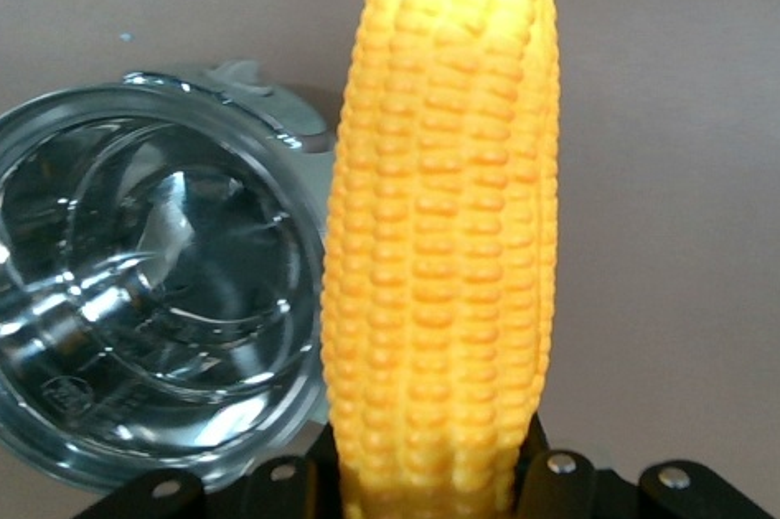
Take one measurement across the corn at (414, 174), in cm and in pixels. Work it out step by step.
True size ≈ 4.2 cm
Edges: (336, 171), (555, 182)
Apparent size = √((555 - 336)² + (182 - 171)²) = 219 px
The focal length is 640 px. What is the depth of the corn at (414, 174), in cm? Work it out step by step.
Distance = focal length · true size / apparent size = 640 · 4.2 / 219 = 12.3 cm
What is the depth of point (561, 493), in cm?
10.7
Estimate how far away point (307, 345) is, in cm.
39.4
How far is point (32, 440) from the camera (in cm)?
36.4
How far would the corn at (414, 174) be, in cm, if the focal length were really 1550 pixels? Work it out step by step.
Distance = focal length · true size / apparent size = 1550 · 4.2 / 219 = 29.7 cm
